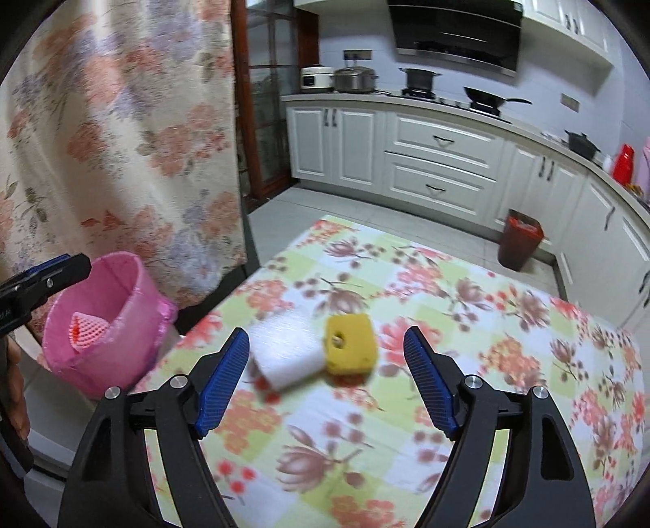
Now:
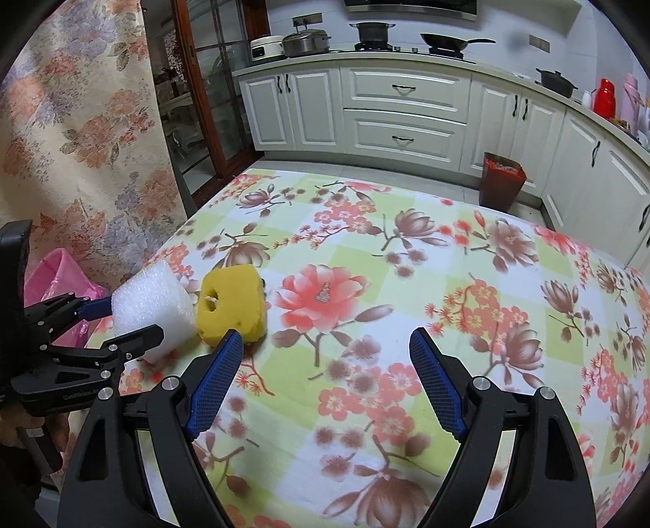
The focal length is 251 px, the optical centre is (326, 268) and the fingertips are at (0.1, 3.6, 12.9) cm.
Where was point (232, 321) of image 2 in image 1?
[359, 358]
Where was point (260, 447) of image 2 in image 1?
[374, 448]
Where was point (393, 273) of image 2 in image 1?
[458, 328]
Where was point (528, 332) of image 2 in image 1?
[539, 374]
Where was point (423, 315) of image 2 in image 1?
[477, 359]
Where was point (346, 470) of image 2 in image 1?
[432, 458]
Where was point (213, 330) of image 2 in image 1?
[344, 363]
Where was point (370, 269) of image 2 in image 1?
[442, 324]
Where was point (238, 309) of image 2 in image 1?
[363, 349]
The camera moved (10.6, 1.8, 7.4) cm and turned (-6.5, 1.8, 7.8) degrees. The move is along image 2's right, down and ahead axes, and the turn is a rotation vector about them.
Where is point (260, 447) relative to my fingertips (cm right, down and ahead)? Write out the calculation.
Same point in image 1: (374, 448)
Lens distortion: too large to triangulate
Depth by eye ≈ 13.7 cm
Right of the camera ≈ -4.6 cm
Down from the camera ≈ 12.4 cm
From the fingertips = (right, down, depth) - fingertips = (-4.6, 12.4, 13.7) - (0.1, 3.6, 12.9) = (-4.7, 8.8, 0.8) cm
Between the fingers? no
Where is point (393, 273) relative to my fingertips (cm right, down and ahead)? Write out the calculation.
Same point in image 1: (458, 328)
Lens distortion: too large to triangulate
Depth by eye ≈ 22.5 cm
Right of the camera ≈ 6.2 cm
Down from the camera ≈ 0.5 cm
From the fingertips = (right, down, depth) - fingertips = (6.2, 0.5, 22.5) - (0.1, 3.6, 12.9) = (6.1, -3.1, 9.6) cm
Between the fingers? no
